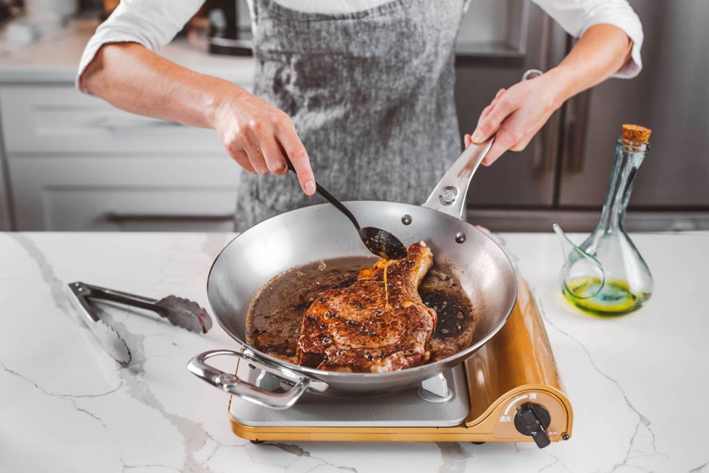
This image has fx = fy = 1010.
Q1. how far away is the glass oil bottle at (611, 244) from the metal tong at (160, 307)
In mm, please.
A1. Somewhere around 504 millimetres.

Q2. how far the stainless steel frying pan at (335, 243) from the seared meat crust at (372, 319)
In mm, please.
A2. Roughly 179 millimetres.

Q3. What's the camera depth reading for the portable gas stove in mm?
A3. Roughly 944 millimetres.

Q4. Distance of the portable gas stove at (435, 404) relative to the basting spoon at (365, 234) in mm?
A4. Approximately 243 millimetres.

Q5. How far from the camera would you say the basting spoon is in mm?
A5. It's about 1116 millimetres away.

